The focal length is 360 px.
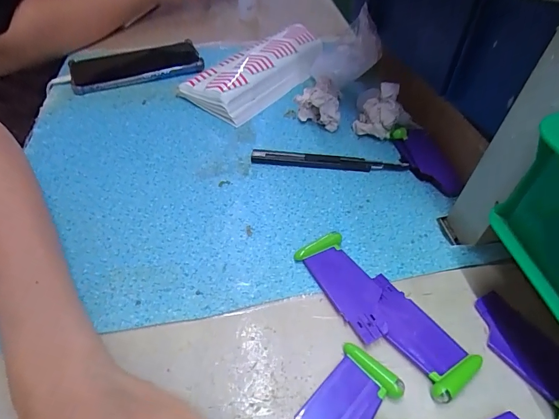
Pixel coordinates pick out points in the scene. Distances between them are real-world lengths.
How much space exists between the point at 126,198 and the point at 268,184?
13.4cm

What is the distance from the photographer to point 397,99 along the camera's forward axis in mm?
392

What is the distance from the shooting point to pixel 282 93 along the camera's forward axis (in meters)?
0.471

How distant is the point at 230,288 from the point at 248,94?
246 mm

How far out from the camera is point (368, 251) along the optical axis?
0.309m

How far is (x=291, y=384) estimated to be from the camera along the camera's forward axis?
238 millimetres

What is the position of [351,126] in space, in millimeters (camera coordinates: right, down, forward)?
(83, -95, 415)

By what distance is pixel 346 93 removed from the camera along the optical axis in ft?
1.516

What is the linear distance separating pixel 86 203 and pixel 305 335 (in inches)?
9.07

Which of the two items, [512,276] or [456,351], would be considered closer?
[456,351]

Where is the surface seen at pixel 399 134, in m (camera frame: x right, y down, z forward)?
(0.128, -0.080, 0.385)

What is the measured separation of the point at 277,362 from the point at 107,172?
0.247 m

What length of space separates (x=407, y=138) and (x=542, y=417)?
26.3 centimetres

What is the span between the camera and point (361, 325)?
0.849ft

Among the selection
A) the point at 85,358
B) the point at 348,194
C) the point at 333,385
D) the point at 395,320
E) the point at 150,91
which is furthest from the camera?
the point at 150,91

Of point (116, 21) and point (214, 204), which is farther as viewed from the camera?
point (116, 21)

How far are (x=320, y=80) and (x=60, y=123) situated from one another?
1.004ft

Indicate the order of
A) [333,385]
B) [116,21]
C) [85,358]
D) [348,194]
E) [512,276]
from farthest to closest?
[116,21], [348,194], [512,276], [333,385], [85,358]

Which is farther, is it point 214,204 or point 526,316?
point 214,204

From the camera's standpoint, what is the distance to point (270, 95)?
453 millimetres

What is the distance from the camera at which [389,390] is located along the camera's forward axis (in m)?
0.230

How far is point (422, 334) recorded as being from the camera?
0.256 m

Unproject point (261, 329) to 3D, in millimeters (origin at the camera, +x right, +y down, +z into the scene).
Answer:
(-13, 86, 261)
